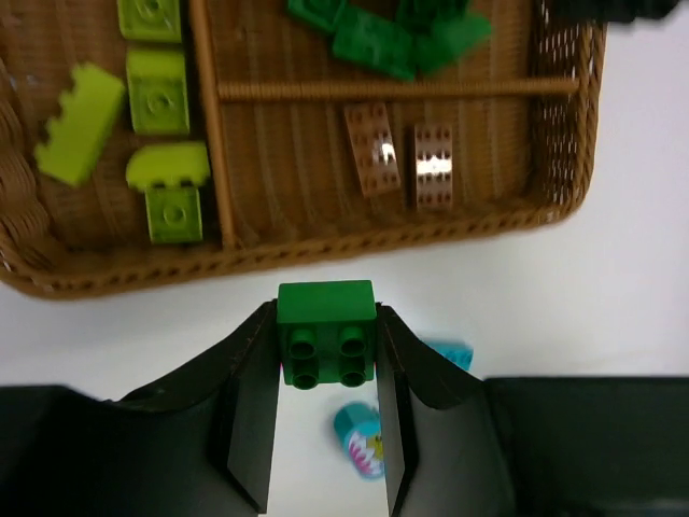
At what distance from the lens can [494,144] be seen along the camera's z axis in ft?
1.15

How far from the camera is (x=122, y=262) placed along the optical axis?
0.25 m

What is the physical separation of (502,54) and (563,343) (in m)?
0.29

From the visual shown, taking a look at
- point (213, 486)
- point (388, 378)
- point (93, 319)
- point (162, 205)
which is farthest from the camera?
point (93, 319)

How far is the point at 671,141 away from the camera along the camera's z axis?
415mm

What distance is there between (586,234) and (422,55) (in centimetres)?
24.8

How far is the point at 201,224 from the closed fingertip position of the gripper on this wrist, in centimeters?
15.5

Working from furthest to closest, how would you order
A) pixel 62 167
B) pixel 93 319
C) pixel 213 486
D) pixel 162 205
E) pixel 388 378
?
pixel 93 319 → pixel 162 205 → pixel 62 167 → pixel 388 378 → pixel 213 486

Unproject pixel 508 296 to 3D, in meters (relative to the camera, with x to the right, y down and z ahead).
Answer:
(0.153, 0.036, 0.402)

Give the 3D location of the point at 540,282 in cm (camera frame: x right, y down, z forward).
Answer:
(18.8, 2.3, 41.0)

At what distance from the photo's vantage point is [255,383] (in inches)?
3.81

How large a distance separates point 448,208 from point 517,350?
7.21 inches

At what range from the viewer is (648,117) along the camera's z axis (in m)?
0.40

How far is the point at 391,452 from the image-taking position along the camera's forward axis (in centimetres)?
10.1

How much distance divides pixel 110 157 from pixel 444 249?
0.26m

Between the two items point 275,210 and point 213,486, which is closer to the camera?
point 213,486

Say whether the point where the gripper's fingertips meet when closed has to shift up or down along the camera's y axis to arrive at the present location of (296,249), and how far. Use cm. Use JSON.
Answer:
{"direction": "up", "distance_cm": 2.5}

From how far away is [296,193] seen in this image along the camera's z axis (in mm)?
309

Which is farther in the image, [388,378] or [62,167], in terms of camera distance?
[62,167]

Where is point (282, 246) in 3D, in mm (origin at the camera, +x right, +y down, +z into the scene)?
(-41, -8, 261)

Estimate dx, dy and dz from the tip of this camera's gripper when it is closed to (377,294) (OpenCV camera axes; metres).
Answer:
(0.031, 0.012, 0.208)

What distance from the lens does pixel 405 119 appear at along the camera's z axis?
320 millimetres

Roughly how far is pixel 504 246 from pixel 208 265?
0.26 m

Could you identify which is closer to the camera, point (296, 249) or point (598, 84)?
point (296, 249)

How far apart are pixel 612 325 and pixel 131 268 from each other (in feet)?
1.54

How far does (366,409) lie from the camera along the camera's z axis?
37.2cm

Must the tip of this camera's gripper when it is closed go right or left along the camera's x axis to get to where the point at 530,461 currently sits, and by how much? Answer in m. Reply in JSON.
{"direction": "right", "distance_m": 0.021}
